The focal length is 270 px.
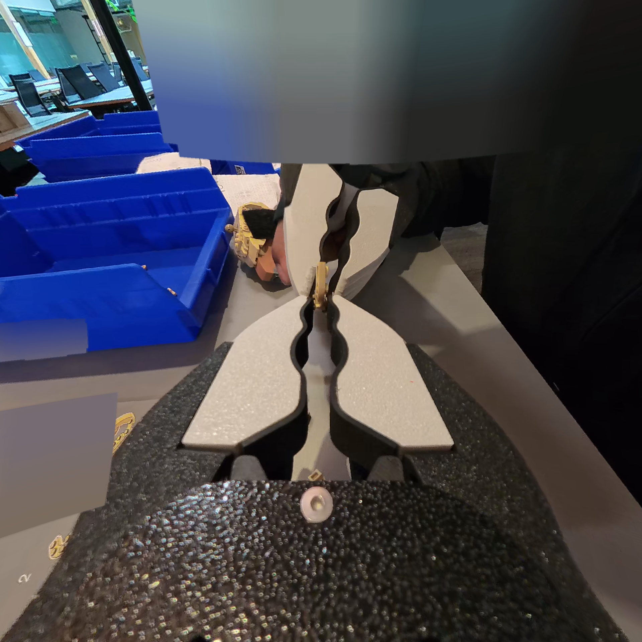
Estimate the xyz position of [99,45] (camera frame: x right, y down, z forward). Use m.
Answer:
(-3.607, -4.482, 4.379)

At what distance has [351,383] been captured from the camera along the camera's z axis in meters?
0.08

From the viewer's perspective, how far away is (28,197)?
1.122 feet

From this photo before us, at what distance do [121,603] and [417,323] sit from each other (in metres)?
0.26

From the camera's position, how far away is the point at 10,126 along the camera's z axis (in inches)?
73.20

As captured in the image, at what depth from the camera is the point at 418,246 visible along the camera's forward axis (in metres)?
0.36

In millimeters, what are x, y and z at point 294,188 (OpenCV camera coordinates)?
(-15, -76, 154)

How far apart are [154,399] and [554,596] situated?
0.854 ft

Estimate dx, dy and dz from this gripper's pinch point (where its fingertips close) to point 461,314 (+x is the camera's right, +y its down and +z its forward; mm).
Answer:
(142, 5, 127)

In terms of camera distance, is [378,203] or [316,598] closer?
[316,598]

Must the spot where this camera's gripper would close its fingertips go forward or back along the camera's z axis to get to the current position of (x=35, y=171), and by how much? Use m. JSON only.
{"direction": "forward", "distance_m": 1.761}

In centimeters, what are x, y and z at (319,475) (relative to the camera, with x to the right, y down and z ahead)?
(-0.1, 9.8, 16.9)

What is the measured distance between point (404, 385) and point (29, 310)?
30.1 cm

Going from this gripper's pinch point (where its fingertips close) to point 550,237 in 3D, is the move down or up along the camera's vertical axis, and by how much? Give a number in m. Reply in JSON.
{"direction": "up", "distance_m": 0.052}

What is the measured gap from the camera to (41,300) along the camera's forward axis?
211mm

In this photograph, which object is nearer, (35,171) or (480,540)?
(480,540)

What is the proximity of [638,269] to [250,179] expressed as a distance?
48.3 cm

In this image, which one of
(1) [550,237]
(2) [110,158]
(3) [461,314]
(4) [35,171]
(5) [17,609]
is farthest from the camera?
(4) [35,171]

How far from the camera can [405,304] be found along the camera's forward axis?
287 millimetres

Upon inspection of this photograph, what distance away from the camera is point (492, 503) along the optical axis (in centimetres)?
5.3

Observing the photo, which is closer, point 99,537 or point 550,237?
point 99,537

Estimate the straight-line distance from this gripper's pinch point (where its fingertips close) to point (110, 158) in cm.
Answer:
57.7

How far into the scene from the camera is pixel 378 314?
0.28 metres

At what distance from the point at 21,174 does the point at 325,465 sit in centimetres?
281.5

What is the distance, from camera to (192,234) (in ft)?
1.27

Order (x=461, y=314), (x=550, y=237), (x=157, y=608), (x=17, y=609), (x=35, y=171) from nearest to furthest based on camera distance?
1. (x=157, y=608)
2. (x=17, y=609)
3. (x=550, y=237)
4. (x=461, y=314)
5. (x=35, y=171)

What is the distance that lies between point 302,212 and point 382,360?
10.2 centimetres
